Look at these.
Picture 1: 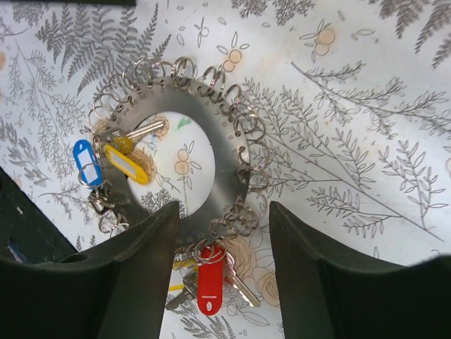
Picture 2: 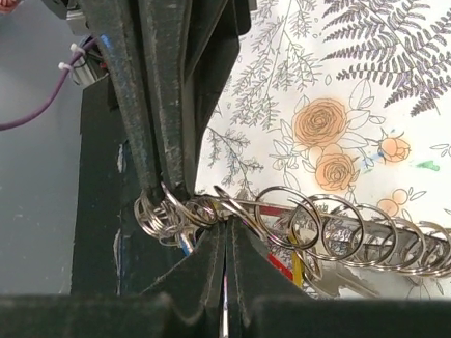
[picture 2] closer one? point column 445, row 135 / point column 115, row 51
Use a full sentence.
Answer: The nearer to the camera, of point column 445, row 135 and point column 115, row 51, is point column 115, row 51.
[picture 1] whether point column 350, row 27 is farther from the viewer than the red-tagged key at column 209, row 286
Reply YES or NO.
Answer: NO.
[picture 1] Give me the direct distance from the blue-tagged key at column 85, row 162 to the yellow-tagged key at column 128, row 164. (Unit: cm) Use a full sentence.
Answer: A straight line from the blue-tagged key at column 85, row 162 to the yellow-tagged key at column 128, row 164 would be 6.1 cm long.
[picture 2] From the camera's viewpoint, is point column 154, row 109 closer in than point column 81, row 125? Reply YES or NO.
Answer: YES.
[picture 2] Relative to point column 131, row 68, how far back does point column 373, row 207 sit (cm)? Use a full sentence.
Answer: Seen from the camera, point column 373, row 207 lies further off than point column 131, row 68 by about 12.7 cm.
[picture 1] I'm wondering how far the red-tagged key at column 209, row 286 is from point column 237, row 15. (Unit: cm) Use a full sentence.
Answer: distance from point column 237, row 15 to the red-tagged key at column 209, row 286 is roughly 19.0 cm
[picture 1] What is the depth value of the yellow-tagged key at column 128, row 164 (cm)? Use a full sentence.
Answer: Looking through the camera, the yellow-tagged key at column 128, row 164 is about 22.3 cm away.
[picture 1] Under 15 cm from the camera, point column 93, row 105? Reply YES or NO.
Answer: NO.
